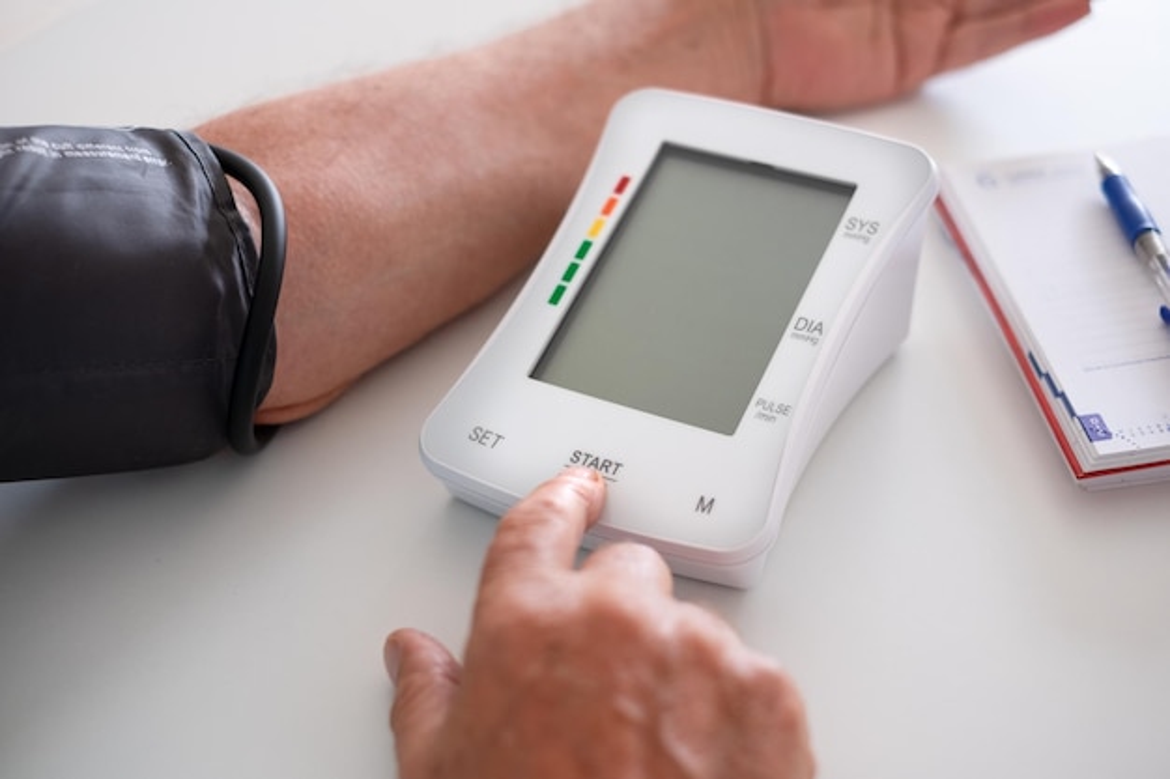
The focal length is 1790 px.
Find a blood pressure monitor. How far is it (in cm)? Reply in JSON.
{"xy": [694, 325], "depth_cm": 50.0}
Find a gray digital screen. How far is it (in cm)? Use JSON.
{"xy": [696, 286], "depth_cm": 50.8}
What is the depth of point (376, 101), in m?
0.564
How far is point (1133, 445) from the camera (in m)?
0.481
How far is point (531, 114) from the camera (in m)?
0.580
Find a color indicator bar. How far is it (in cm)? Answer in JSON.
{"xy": [589, 240], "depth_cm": 52.0}
